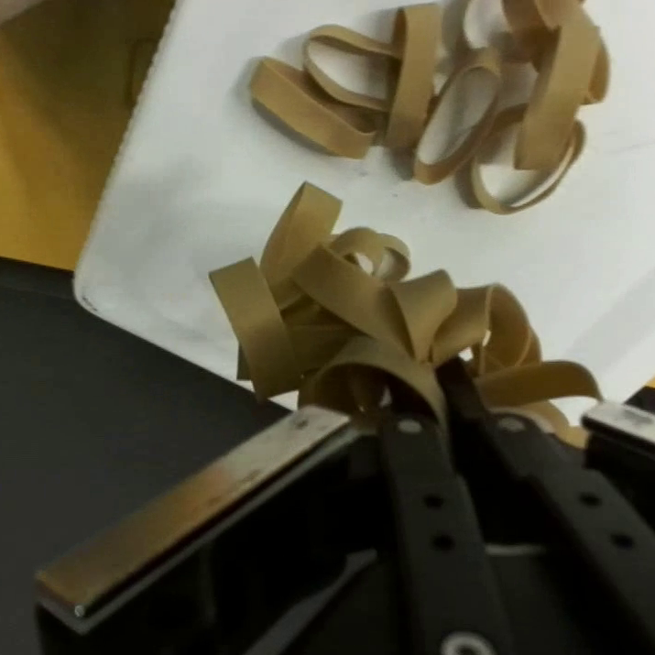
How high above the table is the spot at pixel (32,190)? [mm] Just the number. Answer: 0
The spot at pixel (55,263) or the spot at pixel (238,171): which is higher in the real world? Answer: spot at pixel (238,171)
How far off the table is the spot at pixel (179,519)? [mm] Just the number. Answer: 369
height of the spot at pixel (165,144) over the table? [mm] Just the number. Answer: 160
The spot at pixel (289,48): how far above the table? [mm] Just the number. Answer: 158
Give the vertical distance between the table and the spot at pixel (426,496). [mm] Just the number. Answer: 363
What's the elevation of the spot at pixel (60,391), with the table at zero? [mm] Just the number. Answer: 62
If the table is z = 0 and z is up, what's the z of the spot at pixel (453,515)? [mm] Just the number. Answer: 368
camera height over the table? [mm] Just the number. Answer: 429
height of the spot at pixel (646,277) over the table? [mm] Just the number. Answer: 151
